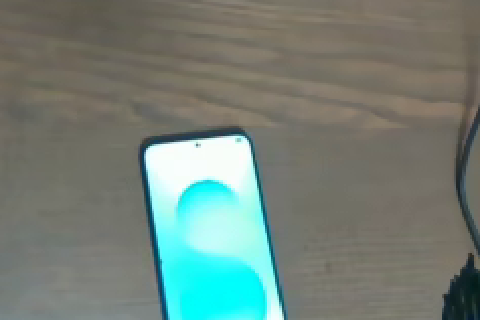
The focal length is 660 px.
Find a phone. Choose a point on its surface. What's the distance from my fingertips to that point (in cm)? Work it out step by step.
Where the fingertips would meet: at (172, 304), depth ≈ 9.5 cm
Phone: at (211, 246), depth ≈ 40.3 cm
Ahead = object depth − fingertip depth = 40.3 − 9.5 = 30.8 cm
Right of the fingertips ≈ 2.1 cm
Down from the fingertips ≈ 7.3 cm
Total distance = √(ahead² + right² + down²) = √(30.8² + 2.1² + 7.3²) = 31.7 cm
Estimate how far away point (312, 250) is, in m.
0.430
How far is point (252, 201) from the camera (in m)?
0.419
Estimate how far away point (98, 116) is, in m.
0.414
